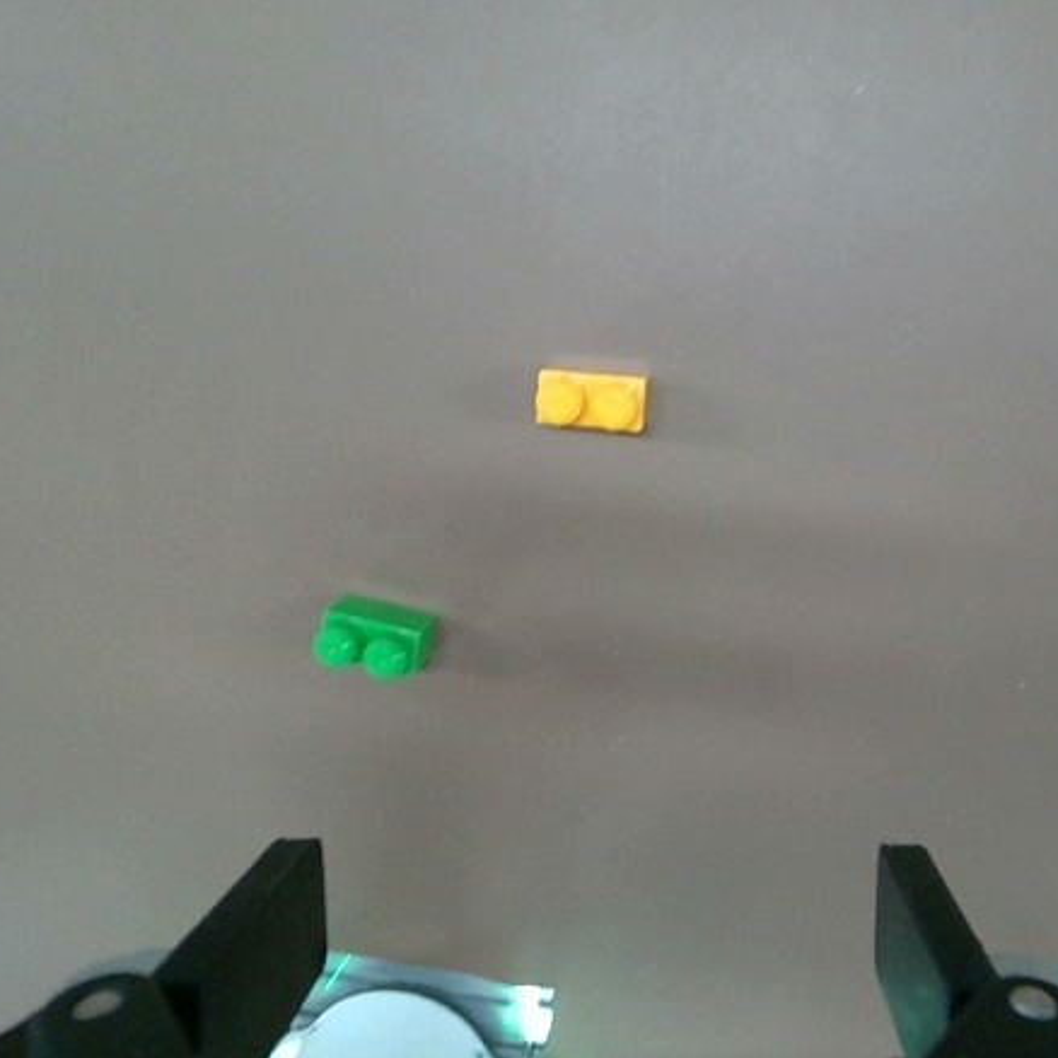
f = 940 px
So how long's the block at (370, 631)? 6.8cm
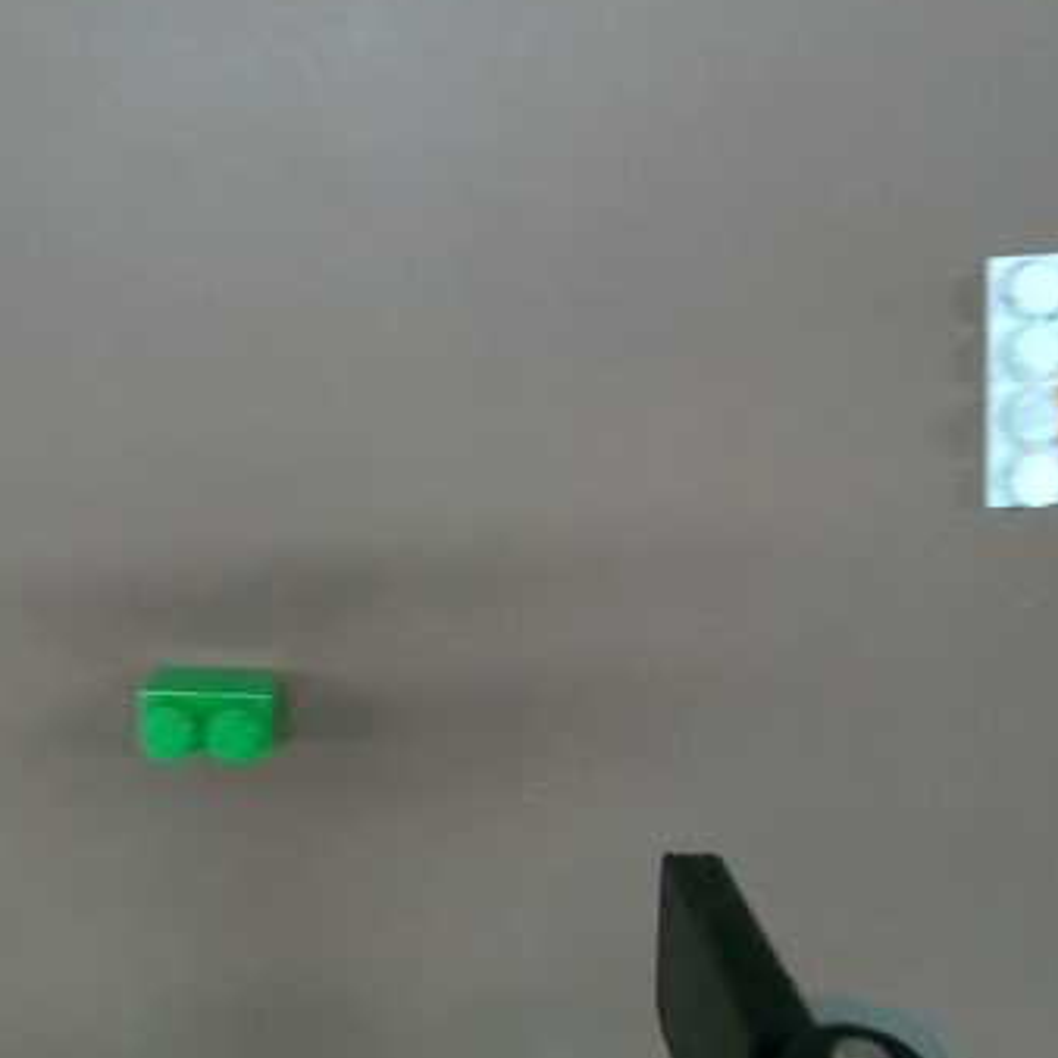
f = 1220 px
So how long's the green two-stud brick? 6.5cm
